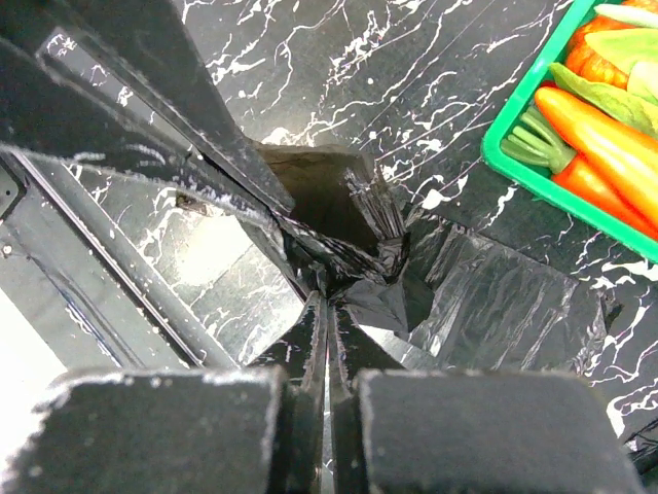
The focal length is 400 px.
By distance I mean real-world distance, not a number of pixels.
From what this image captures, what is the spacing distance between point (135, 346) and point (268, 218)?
39.2 cm

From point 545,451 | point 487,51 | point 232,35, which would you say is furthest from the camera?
point 232,35

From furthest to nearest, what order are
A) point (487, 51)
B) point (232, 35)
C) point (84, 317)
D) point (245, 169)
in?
1. point (84, 317)
2. point (232, 35)
3. point (487, 51)
4. point (245, 169)

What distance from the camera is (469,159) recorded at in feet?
1.16

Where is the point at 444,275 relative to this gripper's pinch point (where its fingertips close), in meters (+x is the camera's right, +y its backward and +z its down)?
(0.103, -0.215, 0.002)

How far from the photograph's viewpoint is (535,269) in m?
0.35

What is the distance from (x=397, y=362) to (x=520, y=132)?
27.9 centimetres

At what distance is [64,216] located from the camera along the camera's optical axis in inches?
17.57

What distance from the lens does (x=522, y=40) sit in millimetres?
339

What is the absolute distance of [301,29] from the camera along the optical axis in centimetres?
37.7

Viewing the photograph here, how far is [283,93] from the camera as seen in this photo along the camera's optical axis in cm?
38.5

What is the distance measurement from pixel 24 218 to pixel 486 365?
20.41 inches

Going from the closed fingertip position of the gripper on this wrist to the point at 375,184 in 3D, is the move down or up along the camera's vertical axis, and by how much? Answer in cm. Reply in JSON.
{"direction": "up", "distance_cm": 4.3}

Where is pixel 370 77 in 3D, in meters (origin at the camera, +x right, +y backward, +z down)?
(0.034, -0.367, -0.159)

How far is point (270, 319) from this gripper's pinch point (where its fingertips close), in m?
0.27

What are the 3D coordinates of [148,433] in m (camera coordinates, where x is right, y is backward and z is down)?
(-0.014, -0.031, 0.014)

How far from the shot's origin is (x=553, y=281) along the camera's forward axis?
0.34 metres

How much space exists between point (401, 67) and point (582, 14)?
140 millimetres

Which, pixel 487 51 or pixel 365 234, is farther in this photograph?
pixel 487 51

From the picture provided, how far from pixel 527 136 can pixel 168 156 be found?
0.963 feet

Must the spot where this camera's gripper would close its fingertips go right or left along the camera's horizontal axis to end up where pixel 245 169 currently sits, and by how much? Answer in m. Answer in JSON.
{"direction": "left", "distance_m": 0.020}

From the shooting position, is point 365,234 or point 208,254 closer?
point 365,234

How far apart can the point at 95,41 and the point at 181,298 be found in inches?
15.30

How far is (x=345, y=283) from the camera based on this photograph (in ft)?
0.44

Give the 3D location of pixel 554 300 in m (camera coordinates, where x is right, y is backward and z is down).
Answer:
(0.192, -0.346, 0.042)

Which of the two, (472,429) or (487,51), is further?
(487,51)

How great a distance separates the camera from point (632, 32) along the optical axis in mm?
242
